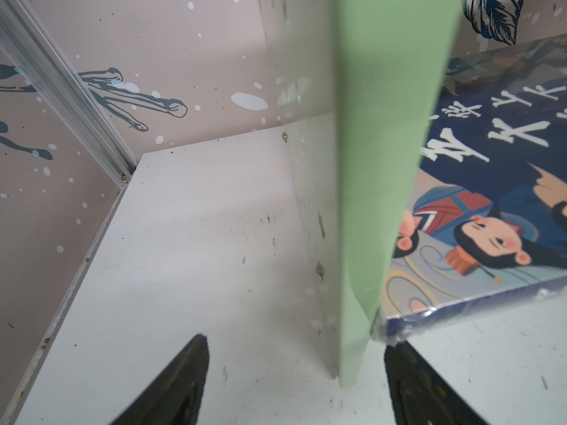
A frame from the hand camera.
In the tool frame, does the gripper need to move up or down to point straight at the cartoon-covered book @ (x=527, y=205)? Up
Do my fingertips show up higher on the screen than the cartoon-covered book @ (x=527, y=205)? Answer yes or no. No
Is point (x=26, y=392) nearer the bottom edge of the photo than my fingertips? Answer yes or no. Yes
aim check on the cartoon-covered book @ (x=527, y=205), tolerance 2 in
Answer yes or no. No
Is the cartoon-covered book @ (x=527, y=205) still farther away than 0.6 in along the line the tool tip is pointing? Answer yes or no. Yes
